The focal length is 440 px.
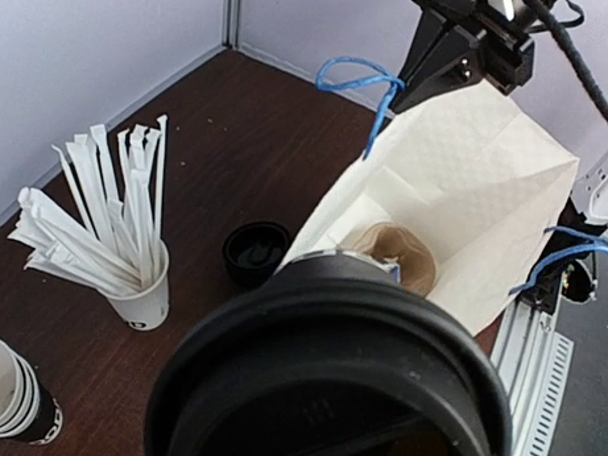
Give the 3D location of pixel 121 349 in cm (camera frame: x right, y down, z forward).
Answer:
(-22.2, 14.5, 49.5)

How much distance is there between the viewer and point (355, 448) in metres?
0.07

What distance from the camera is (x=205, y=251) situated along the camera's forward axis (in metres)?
0.59

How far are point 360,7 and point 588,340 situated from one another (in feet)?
2.30

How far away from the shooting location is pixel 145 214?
0.44 metres

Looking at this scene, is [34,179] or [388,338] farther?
[34,179]

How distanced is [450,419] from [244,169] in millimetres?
651

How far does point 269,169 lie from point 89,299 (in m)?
0.34

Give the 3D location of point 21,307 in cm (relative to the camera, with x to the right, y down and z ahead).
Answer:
(-37.6, 10.1, 50.2)

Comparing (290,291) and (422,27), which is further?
(422,27)

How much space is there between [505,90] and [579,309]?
49.0 centimetres

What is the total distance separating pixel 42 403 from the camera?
1.201ft

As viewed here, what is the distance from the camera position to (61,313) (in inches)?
20.05

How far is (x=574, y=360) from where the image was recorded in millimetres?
557

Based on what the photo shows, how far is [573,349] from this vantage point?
1.862 ft

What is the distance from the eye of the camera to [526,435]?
484 mm

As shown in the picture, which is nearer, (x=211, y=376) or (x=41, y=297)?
(x=211, y=376)

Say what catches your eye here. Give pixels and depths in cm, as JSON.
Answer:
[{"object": "lid", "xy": [329, 417], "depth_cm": 7.5}]
